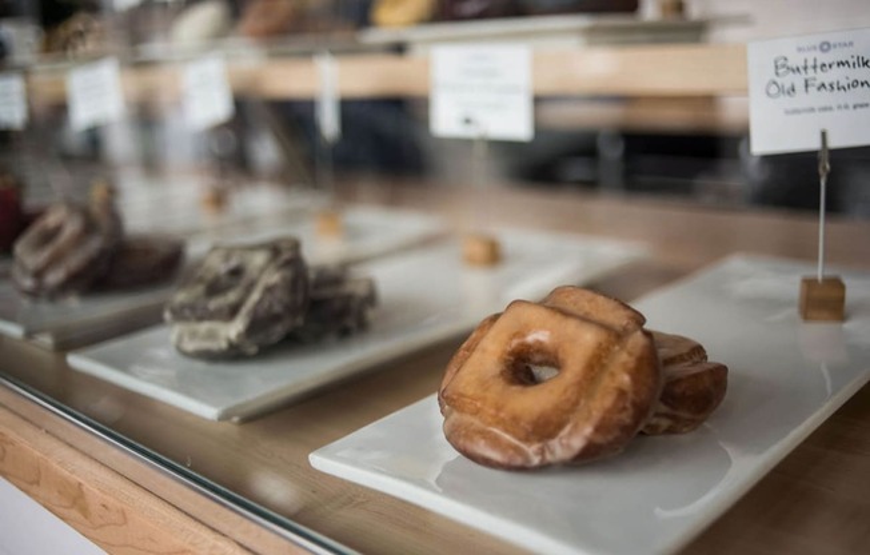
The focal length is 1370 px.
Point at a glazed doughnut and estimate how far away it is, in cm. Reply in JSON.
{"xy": [550, 383], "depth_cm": 58.2}
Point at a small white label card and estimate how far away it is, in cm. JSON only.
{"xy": [482, 92], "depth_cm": 91.4}
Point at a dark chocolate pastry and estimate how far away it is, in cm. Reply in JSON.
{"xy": [240, 299], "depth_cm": 73.9}
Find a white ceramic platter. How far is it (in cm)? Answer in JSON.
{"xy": [392, 331], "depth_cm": 79.8}
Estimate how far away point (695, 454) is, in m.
0.597
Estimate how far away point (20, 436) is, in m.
0.695
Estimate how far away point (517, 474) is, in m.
0.587
